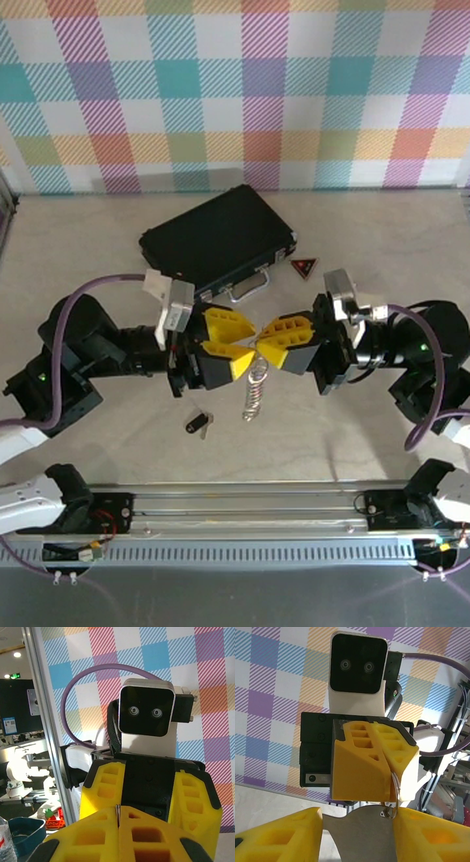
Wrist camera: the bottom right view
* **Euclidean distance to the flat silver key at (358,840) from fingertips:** 15 mm
